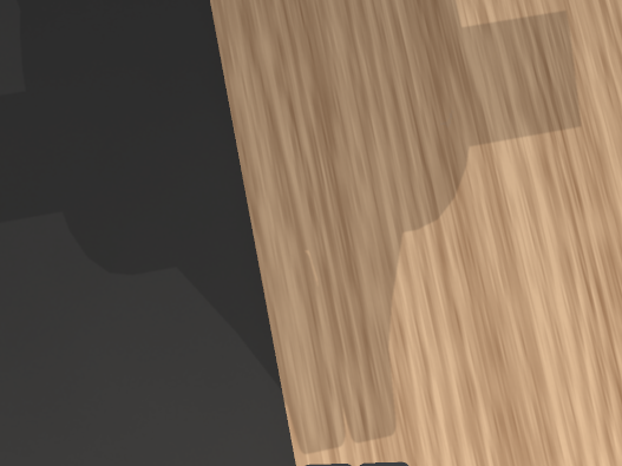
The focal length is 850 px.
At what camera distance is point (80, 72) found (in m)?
0.180

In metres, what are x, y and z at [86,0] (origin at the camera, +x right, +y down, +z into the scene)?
(-0.047, -0.049, 0.184)

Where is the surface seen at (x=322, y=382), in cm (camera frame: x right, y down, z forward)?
(0.2, 3.0, 16.9)

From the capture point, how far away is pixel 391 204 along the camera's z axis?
6.97 inches

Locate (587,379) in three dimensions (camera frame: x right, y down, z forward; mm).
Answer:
(57, 30, 172)

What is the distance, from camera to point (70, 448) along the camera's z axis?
0.539ft

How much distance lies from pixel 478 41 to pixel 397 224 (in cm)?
4.5

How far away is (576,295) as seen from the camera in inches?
6.90

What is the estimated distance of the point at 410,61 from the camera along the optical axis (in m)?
0.184

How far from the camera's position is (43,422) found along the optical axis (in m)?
0.165

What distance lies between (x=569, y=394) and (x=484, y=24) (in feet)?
0.268

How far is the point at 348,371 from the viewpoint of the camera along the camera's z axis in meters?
0.169

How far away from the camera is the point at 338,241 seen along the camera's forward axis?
0.573 feet

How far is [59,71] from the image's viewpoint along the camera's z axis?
180 millimetres
